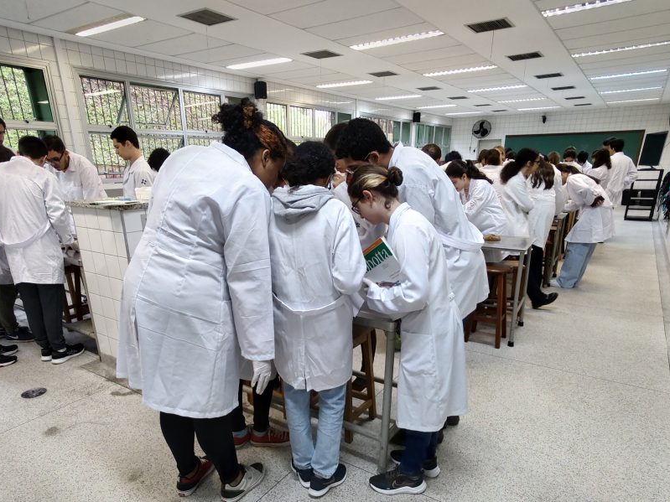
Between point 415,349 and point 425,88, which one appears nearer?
point 415,349

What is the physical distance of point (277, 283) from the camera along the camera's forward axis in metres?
1.32

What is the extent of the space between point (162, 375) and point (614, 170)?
22.2ft

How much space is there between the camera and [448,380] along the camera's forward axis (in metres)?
1.40

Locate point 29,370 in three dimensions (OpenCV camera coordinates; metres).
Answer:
(-2.03, 0.79, 2.49)

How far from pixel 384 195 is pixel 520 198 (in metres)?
2.42

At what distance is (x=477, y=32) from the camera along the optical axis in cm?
494

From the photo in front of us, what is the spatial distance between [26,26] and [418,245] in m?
5.56

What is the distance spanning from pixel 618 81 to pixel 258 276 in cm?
1025

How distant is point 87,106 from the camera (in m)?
5.34

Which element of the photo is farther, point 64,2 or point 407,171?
point 64,2

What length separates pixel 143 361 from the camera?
1.25 meters

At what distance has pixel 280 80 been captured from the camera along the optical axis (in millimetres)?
7956

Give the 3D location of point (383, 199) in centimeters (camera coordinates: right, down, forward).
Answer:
(17, -18, 137)

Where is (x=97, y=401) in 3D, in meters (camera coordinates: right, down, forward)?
(-1.35, 0.86, 2.14)

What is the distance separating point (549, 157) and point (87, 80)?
646 cm

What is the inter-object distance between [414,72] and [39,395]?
7409mm

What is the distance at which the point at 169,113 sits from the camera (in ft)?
21.2

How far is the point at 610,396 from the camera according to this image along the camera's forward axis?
218 cm

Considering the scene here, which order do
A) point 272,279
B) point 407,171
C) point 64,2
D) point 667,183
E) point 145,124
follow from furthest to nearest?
point 667,183 → point 145,124 → point 64,2 → point 407,171 → point 272,279

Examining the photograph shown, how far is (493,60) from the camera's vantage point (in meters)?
6.42

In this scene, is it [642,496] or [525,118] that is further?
[525,118]

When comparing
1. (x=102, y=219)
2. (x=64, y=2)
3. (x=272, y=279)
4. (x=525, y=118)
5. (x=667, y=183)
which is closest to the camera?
(x=272, y=279)
